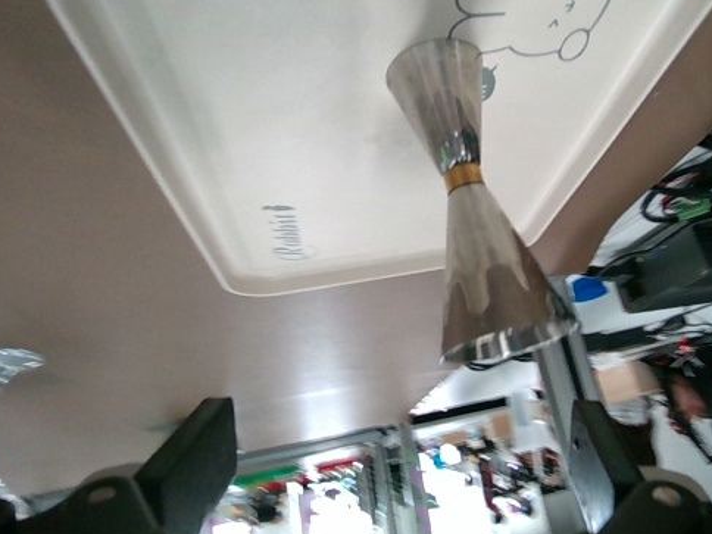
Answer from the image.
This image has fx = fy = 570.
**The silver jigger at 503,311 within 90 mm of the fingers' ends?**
Yes.

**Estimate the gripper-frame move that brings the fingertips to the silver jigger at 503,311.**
Right 29 mm, up 35 mm, forward 6 mm.

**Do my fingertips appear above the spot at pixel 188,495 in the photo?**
Yes.

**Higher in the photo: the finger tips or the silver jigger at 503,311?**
The silver jigger at 503,311.

